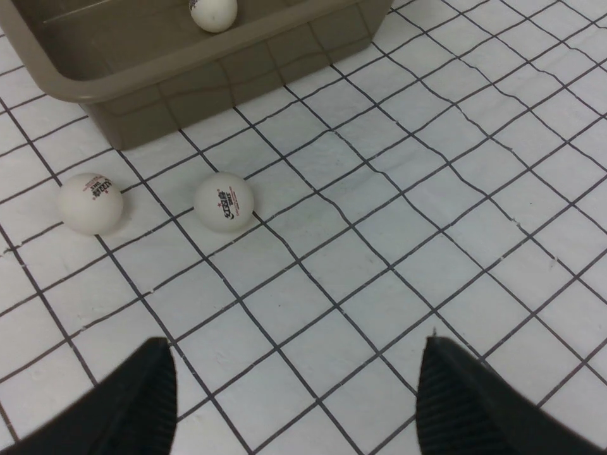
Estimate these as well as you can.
does pixel (489,194) exceed 21 cm in distance from the camera
Yes
Pixel (363,103) — depth in cm?
47.0 cm
Find which of pixel (72,400) and pixel (96,30) lies farther from the camera.
Pixel (96,30)
Quick one: depth of pixel (54,177) in cm?
40.3 cm
Which sits further from the lens, pixel (506,116) or pixel (373,376)?
Pixel (506,116)
how far between pixel (373,376) and pixel (54,177)
Report lengths in cm.
25.9 cm
